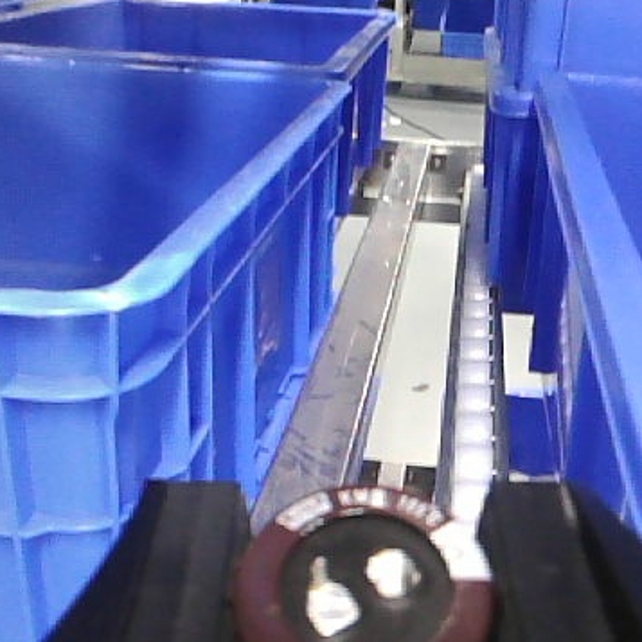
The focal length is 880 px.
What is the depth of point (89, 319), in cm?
23.0
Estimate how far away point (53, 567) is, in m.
0.269
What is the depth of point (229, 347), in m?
0.346
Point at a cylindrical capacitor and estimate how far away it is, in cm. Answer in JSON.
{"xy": [365, 601], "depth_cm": 8.9}
